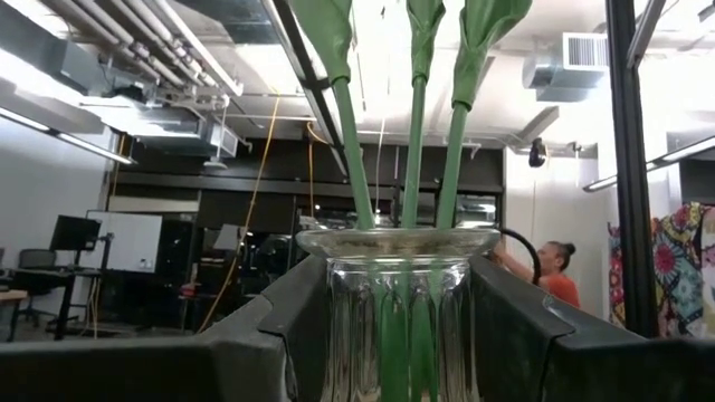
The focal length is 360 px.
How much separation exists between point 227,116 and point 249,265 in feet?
6.280

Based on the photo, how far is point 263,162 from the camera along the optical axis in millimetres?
5324

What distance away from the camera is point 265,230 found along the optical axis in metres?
5.032

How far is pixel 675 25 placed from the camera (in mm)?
2553

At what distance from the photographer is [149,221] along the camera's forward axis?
5.032m

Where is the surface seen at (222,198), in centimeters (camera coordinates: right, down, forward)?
(-198.6, -8.7, 518.7)

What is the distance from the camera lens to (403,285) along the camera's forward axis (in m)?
0.085

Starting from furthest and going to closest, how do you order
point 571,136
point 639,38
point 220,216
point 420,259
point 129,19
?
1. point 220,216
2. point 571,136
3. point 129,19
4. point 639,38
5. point 420,259

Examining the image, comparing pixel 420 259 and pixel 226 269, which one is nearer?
pixel 420 259

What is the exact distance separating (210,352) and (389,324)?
2.09 inches

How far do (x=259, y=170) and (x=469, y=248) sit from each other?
17.930 ft

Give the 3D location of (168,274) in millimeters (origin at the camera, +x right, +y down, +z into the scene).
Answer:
(-2607, 944, 4857)

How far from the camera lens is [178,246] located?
195.45 inches

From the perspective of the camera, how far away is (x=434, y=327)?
85 mm

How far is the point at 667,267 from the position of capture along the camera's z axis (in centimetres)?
236.4

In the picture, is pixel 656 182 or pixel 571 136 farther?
pixel 571 136

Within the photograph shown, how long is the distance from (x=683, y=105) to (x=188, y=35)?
4.032 metres
